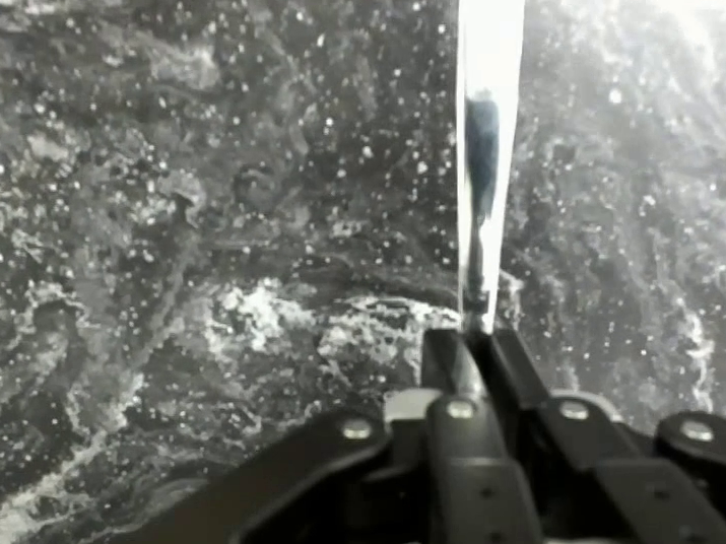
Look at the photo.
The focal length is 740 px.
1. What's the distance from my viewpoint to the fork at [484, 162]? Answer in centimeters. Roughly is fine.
Along the camera's viewing axis, the fork at [484, 162] is 15 centimeters out.
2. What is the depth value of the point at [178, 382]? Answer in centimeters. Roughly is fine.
The distance from the camera to the point at [178, 382] is 21 centimeters.
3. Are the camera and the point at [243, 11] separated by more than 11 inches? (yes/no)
No.
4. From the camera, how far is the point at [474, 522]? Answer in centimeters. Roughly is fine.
The point at [474, 522] sits 9 centimeters from the camera.
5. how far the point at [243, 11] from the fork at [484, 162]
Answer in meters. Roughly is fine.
A straight line from the point at [243, 11] to the fork at [484, 162] would be 0.09 meters long.
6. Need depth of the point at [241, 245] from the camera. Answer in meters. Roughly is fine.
Relative to the camera, the point at [241, 245] sits at a depth of 0.20 meters.
